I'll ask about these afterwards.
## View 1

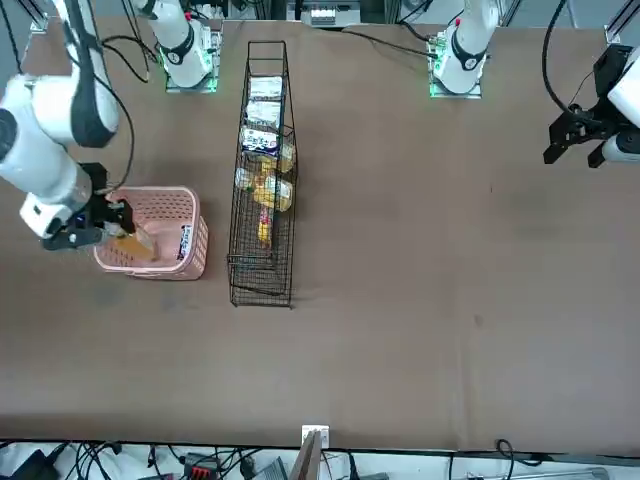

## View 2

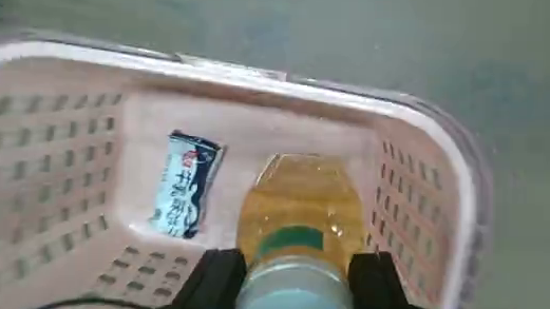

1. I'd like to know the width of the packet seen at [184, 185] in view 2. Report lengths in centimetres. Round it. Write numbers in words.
four centimetres
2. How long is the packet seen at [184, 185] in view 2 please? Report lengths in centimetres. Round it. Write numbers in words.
nine centimetres
